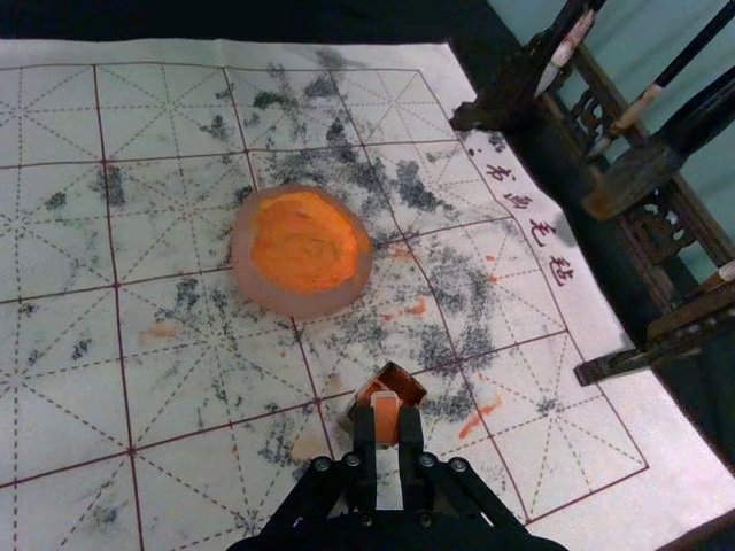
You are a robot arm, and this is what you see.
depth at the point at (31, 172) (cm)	29.4
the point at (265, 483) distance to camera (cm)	23.5
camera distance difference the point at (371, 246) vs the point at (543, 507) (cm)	6.9
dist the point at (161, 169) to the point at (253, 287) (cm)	12.1
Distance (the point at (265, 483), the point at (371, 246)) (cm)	17.2
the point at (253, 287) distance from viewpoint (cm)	28.0
